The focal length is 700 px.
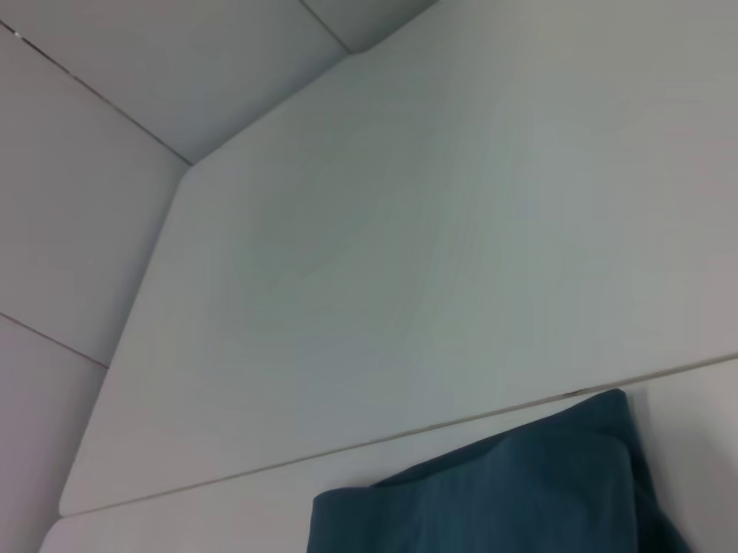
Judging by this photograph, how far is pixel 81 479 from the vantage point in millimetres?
864

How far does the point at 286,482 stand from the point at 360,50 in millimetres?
618

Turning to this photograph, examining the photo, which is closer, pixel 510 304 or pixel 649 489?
pixel 649 489

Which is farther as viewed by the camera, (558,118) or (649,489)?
(558,118)

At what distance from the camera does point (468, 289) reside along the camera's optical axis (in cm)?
55.9

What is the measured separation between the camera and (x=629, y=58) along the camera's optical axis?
57.2 centimetres

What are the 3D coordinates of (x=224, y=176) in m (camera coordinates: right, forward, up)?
(-0.233, 1.078, 0.158)

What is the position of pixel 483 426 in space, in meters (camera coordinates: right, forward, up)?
(0.073, 0.476, -0.100)

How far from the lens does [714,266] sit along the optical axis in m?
0.420

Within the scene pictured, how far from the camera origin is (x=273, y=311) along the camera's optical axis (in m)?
0.754

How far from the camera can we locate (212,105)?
1094mm

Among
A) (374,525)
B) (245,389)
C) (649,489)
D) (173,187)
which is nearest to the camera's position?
(649,489)

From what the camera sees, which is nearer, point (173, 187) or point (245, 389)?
point (245, 389)

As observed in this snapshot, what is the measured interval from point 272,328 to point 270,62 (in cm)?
45.6

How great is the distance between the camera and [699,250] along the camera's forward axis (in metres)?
0.433

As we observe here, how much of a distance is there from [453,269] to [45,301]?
652 mm

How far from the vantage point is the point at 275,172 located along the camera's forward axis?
949 millimetres

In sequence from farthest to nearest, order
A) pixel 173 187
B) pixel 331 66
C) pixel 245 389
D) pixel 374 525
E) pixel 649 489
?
pixel 173 187 → pixel 331 66 → pixel 245 389 → pixel 374 525 → pixel 649 489

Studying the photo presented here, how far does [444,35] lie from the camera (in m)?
0.815

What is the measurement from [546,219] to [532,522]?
23.5cm

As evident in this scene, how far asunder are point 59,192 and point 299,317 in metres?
0.526

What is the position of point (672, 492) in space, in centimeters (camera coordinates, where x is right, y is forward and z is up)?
(15.5, 36.8, -11.1)

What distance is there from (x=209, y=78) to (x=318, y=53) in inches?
7.18
